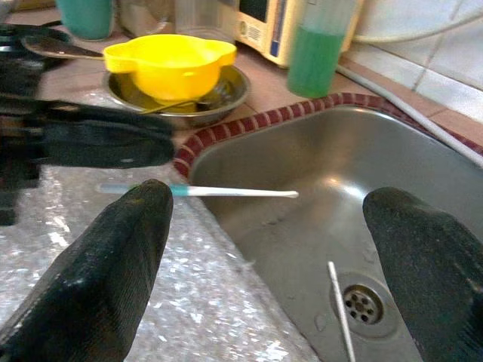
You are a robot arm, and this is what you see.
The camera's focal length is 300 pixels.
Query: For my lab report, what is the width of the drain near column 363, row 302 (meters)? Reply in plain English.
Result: The drain near column 363, row 302 is approximately 0.046 m in width.
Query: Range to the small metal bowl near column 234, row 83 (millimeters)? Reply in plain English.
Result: The z-distance from the camera to the small metal bowl near column 234, row 83 is 360 mm.
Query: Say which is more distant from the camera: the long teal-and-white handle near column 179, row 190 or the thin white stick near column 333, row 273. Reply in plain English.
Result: Between the long teal-and-white handle near column 179, row 190 and the thin white stick near column 333, row 273, the greater distance from the camera belongs to the thin white stick.
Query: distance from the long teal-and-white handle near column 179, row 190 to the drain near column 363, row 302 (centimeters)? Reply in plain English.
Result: Straight-line distance, the long teal-and-white handle near column 179, row 190 to the drain near column 363, row 302: 28.4 cm.
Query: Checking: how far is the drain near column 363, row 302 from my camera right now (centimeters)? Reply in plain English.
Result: The drain near column 363, row 302 sits 37.0 cm from the camera.
